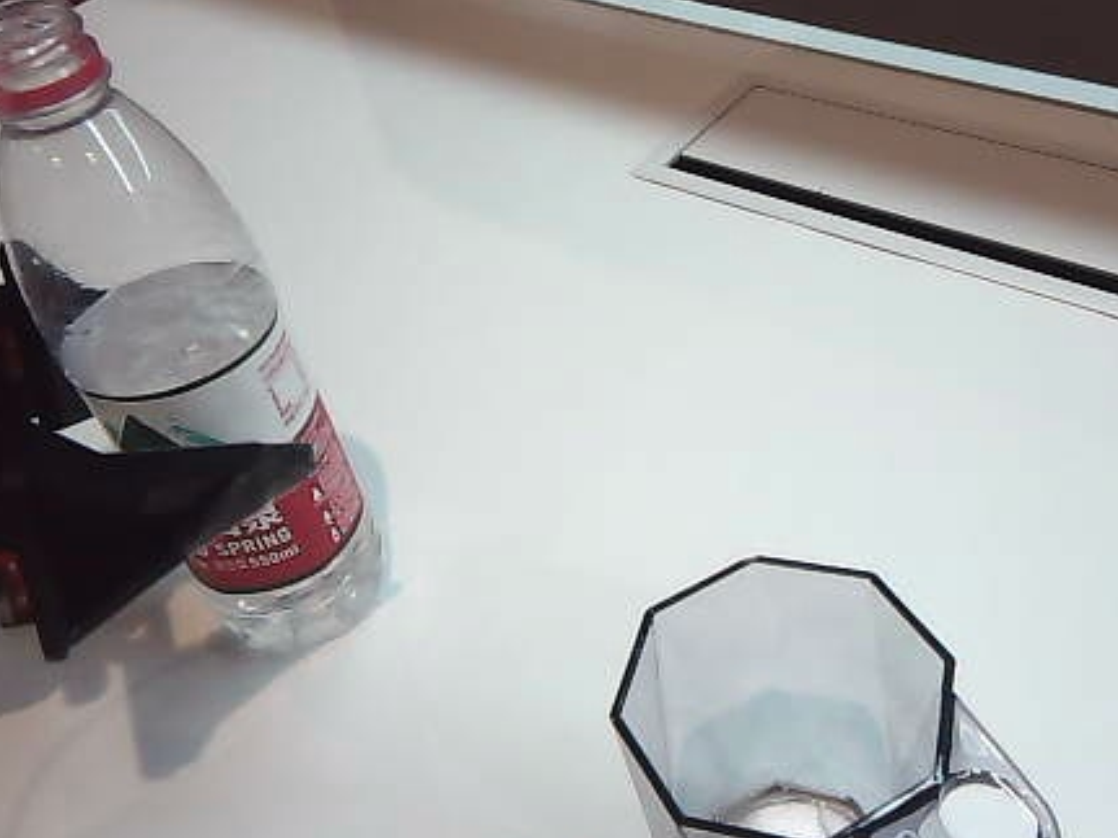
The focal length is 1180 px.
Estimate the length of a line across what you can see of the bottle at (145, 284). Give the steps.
True span ≈ 22.8 cm
Endpoints: (5, 4), (321, 636)
Apparent span = √((321 - 5)² + (636 - 4)²) = 707 px
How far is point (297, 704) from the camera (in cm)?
41.5
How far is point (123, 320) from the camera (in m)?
0.331
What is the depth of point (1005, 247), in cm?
56.0
